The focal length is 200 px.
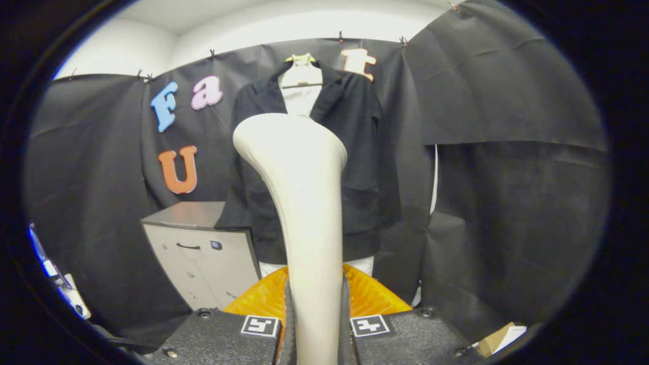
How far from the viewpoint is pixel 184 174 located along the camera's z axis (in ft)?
3.10

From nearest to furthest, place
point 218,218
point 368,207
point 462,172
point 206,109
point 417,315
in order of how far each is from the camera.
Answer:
point 417,315 → point 368,207 → point 218,218 → point 462,172 → point 206,109

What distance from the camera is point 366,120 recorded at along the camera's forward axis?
50.1 centimetres

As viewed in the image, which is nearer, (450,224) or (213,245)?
(213,245)

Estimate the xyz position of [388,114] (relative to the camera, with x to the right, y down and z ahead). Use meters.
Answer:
(0.332, -0.408, 0.939)

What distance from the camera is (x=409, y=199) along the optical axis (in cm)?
96.3

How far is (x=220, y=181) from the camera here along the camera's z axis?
964 mm

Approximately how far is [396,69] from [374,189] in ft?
2.94

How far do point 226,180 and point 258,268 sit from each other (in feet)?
2.02

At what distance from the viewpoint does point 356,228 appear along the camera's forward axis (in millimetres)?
481

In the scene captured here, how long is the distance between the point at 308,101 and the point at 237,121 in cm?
21.3

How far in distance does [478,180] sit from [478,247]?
1.027ft

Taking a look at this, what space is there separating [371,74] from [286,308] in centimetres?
114.9

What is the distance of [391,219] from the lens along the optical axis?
57.1 cm

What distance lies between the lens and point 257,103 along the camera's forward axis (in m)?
0.49

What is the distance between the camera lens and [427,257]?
88.6 centimetres

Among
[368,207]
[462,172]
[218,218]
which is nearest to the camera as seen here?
[368,207]

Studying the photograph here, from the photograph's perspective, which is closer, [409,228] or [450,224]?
[450,224]

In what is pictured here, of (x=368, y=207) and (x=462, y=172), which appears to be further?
(x=462, y=172)

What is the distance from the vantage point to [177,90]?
846 mm

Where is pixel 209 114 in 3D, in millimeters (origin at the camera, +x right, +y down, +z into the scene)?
(-634, -433, 899)

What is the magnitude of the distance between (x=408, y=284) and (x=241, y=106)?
128.0 cm

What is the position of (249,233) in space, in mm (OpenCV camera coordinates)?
(-214, 166, 519)
